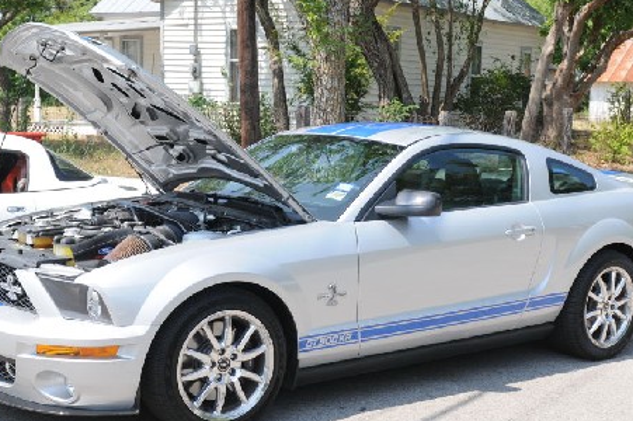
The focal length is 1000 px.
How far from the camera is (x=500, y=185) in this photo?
20.5 feet

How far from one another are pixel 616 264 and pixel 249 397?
2.89 m

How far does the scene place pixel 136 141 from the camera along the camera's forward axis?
5893 millimetres

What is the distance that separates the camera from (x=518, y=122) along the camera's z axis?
25.0 meters

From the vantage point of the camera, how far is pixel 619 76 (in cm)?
5051

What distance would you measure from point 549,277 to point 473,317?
0.66 metres

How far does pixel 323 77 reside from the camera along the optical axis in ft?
41.9

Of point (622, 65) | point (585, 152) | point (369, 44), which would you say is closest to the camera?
point (369, 44)

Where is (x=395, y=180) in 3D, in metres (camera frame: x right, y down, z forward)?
(0.45, -0.17, 5.73)

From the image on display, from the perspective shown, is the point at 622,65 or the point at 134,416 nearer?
the point at 134,416

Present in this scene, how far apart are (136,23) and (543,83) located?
1228 centimetres

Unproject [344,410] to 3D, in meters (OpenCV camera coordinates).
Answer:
(0.16, 1.12, 5.53)

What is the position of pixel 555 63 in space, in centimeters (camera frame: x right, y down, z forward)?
(675, -414, 2826)

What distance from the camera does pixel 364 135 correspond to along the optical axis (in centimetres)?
627

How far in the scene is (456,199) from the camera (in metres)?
6.00

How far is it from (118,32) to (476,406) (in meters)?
23.8

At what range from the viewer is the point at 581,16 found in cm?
1799

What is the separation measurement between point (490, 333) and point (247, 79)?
8.07m

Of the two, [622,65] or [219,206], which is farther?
[622,65]

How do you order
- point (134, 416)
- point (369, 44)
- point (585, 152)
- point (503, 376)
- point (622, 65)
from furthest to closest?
point (622, 65)
point (585, 152)
point (369, 44)
point (503, 376)
point (134, 416)

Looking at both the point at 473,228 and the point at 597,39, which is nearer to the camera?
the point at 473,228

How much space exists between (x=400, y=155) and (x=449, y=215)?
460 millimetres

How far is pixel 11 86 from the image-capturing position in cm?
2372
